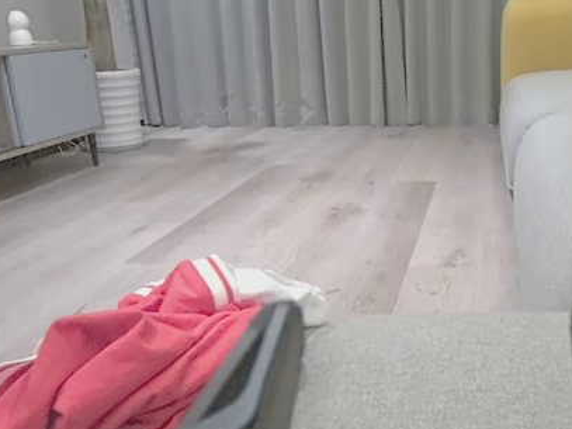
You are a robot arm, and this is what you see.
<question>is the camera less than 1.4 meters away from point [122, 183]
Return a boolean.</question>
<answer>false</answer>
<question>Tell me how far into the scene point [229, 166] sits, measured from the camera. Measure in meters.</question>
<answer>2.895 meters.</answer>
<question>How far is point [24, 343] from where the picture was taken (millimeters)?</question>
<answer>Roughly 1438 millimeters.</answer>
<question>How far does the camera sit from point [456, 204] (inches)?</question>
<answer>Maybe 83.2 inches.</answer>
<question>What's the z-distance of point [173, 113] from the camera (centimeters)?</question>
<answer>It's about 405.5 centimeters away.</answer>
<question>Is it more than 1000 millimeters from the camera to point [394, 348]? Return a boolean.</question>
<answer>false</answer>
